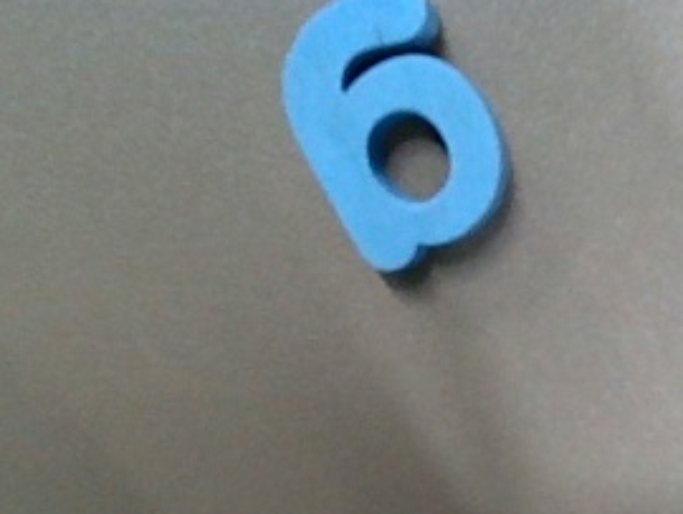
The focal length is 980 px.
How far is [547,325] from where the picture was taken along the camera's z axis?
132 millimetres

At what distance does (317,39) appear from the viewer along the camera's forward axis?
0.424 feet

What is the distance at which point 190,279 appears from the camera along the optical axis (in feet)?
0.474

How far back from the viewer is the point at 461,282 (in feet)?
0.443

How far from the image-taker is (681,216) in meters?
0.127

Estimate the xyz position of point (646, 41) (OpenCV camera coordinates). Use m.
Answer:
(0.039, -0.027, 0.126)

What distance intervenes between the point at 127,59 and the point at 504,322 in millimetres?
62

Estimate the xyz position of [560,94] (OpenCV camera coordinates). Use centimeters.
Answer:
(2.9, -2.1, 13.0)

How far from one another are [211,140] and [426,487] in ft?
0.186

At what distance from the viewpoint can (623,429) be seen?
0.131 metres

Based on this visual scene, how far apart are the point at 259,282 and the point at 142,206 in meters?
0.019

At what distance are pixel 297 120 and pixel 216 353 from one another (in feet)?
0.119

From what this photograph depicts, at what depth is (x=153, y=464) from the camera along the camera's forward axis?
0.149 metres

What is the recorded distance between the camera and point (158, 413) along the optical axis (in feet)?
0.485

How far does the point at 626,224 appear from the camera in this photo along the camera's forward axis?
129mm

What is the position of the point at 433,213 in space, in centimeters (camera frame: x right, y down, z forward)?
(1.2, -0.5, 12.8)

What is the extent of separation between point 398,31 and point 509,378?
4.8cm
